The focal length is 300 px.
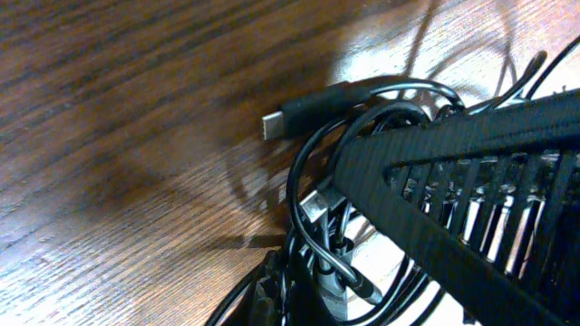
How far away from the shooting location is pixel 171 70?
7.5cm

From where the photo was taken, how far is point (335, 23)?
9.4cm

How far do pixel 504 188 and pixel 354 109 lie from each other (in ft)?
0.18

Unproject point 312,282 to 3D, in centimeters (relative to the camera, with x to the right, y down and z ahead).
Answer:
(0.5, 2.9, 7.2)

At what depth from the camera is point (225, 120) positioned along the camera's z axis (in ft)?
0.28

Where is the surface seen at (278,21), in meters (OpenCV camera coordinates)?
(-0.003, -0.041, 0.084)

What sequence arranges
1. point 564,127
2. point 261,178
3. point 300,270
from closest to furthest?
point 564,127 → point 300,270 → point 261,178

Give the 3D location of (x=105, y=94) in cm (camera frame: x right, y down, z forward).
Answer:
(-4.4, -1.6, 6.9)

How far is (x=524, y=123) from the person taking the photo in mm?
61

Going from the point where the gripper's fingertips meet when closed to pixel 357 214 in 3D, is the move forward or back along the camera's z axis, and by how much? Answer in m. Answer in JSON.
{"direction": "forward", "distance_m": 0.032}

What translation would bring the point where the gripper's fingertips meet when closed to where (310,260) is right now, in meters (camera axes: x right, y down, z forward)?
(0.008, 0.000, 0.007)

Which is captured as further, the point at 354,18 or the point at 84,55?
the point at 354,18

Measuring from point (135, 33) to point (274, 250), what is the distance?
0.268 feet

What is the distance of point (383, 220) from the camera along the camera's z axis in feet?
0.25

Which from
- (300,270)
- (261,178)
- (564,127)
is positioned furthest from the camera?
(261,178)

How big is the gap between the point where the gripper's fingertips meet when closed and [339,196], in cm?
2.9

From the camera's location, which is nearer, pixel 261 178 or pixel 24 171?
pixel 24 171

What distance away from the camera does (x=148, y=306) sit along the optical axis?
93 mm

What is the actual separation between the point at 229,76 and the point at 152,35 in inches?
0.83

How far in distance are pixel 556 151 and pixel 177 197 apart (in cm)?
9.2

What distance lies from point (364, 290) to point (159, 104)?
0.10m

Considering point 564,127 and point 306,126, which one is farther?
point 306,126

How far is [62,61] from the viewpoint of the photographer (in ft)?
0.21

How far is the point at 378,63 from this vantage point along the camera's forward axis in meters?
0.11

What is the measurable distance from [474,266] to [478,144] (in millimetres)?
27

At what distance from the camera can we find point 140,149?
77 millimetres

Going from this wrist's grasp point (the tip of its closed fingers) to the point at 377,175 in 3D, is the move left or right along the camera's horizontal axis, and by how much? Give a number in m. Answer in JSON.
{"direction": "right", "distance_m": 0.025}
